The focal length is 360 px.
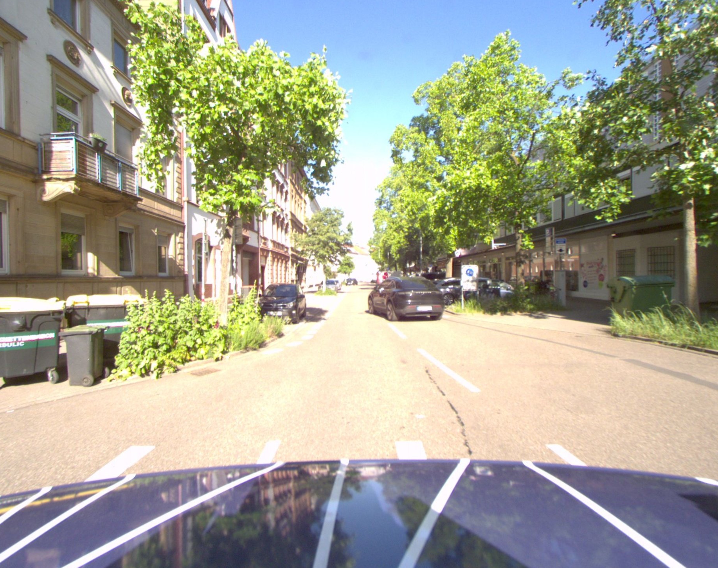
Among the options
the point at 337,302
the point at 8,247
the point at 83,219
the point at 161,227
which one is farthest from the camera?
the point at 337,302

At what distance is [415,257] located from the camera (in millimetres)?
43260

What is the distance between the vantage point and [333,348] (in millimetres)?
8789

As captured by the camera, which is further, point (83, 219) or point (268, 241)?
point (268, 241)

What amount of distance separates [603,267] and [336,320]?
15.6m

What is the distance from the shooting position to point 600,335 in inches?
411

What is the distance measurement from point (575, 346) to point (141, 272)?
1379cm

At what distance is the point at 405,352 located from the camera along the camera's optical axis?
8203 millimetres

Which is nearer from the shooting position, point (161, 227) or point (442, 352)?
point (442, 352)

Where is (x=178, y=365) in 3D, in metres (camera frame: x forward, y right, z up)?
(6.41, -3.32, -1.49)

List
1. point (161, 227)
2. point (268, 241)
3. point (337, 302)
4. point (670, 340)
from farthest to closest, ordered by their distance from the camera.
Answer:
point (268, 241) → point (337, 302) → point (161, 227) → point (670, 340)

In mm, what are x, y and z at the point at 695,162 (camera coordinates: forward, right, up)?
(8895, 8066, 2917)

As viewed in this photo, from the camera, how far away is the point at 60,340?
536cm

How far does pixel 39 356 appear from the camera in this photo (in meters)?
5.29

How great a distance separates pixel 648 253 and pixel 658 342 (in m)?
11.1

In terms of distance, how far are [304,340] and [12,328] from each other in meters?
6.33

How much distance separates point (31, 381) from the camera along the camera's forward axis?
17.1 ft

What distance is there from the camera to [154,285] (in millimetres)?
13204

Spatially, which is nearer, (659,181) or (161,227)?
(659,181)

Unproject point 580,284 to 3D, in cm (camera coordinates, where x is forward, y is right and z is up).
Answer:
(2216, 1335, -2)

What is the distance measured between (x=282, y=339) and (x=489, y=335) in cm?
611

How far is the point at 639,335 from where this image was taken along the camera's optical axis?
9.09 meters

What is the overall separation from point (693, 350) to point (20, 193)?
15.4 metres
